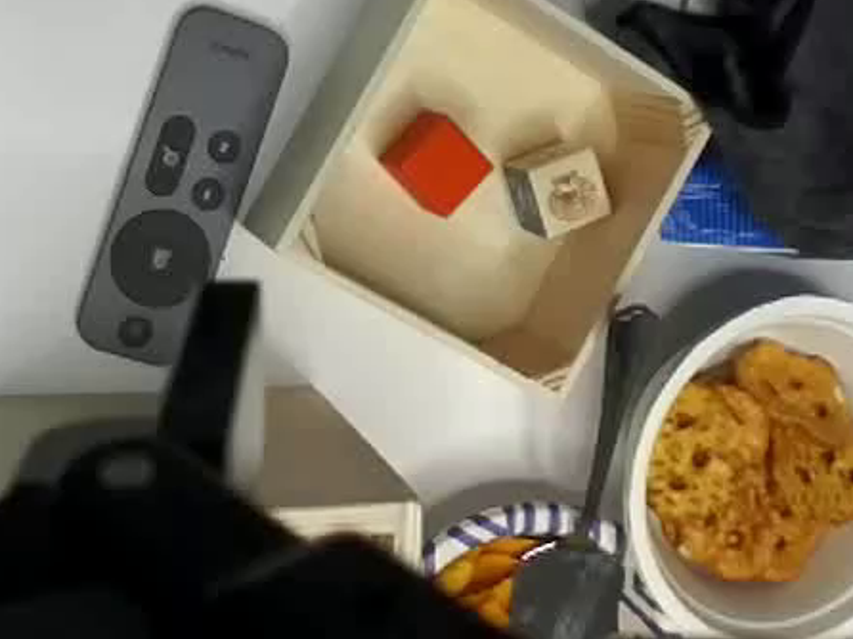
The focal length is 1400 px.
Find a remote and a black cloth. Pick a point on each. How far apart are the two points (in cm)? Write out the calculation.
Remote: at (184, 182), depth ≈ 54.9 cm
Black cloth: at (832, 37), depth ≈ 55.6 cm
Difference across the image ≈ 26.2 cm
Depth difference = 55.6 - 54.9 = 0.7 cm
Total distance = sqrt(difference across the image^2 + depth difference^2) = sqrt(26.2^2 + 0.7^2) = 26.2 cm
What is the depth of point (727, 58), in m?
0.565
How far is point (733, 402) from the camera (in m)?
0.590
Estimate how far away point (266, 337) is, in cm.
57.1
